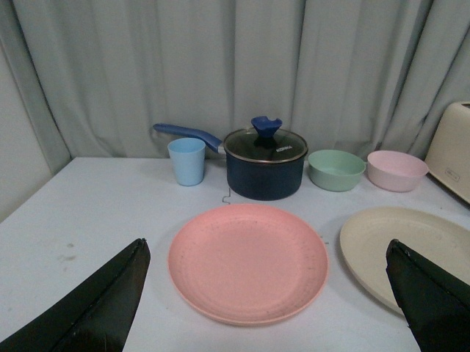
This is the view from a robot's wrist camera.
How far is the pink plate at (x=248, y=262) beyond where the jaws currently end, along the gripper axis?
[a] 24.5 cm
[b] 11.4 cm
a
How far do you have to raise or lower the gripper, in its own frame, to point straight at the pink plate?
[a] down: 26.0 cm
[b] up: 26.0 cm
a
